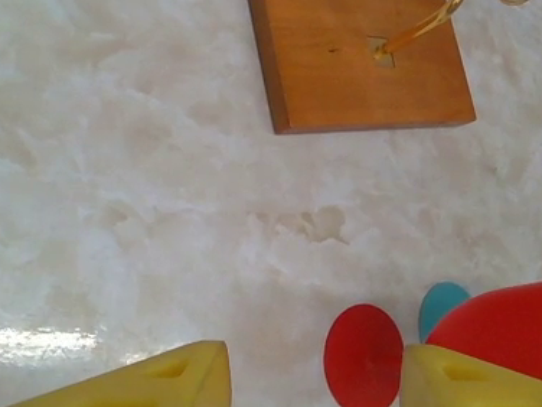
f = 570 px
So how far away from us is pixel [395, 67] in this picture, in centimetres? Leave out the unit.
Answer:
44.8
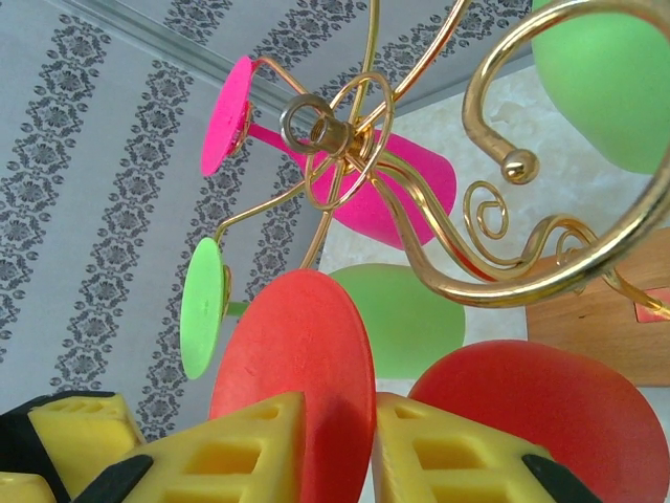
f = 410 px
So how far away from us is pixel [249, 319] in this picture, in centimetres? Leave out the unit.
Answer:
13.0
